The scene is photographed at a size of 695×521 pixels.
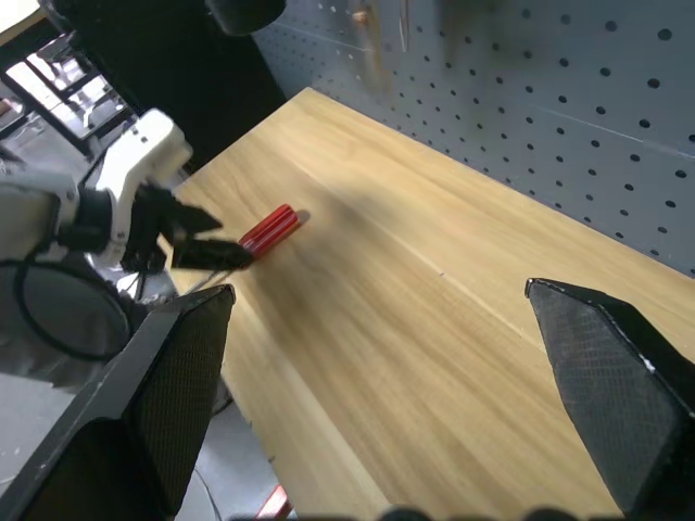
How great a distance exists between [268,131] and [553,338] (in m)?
0.52

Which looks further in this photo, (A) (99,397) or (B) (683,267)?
(B) (683,267)

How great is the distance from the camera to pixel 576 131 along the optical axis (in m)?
0.26

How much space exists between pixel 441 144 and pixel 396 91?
0.07 m

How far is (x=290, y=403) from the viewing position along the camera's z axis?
32.1cm

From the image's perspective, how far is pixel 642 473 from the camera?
65 mm

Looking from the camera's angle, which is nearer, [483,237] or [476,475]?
[476,475]

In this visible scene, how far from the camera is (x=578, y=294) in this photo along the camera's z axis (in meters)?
0.09

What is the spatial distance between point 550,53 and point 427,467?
25.4 cm

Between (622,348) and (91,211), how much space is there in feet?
1.04

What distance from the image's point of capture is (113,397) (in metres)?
0.06

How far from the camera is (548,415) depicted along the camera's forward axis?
0.837 ft

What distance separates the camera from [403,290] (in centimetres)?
34.1

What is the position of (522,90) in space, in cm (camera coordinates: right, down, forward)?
(11.7, -11.0, 27.3)

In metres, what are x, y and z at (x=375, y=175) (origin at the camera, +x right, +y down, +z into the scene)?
(0.033, -0.087, 0.433)

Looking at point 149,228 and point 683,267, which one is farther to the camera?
point 149,228

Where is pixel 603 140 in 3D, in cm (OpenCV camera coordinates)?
(15.5, -7.1, 25.0)

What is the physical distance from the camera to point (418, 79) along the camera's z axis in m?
0.36

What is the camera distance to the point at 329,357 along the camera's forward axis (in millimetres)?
330

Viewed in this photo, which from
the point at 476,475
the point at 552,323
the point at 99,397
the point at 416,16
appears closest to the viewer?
the point at 99,397

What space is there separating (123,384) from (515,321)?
27.8cm

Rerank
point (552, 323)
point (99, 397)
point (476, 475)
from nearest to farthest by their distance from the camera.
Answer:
1. point (99, 397)
2. point (552, 323)
3. point (476, 475)

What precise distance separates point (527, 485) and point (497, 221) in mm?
194
